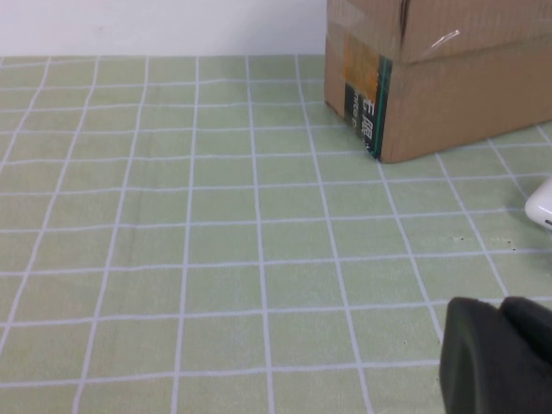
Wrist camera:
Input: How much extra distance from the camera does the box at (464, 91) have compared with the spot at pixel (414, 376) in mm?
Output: 126
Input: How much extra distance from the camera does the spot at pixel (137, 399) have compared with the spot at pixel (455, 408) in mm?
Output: 188
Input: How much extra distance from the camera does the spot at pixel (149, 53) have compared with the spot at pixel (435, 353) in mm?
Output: 279
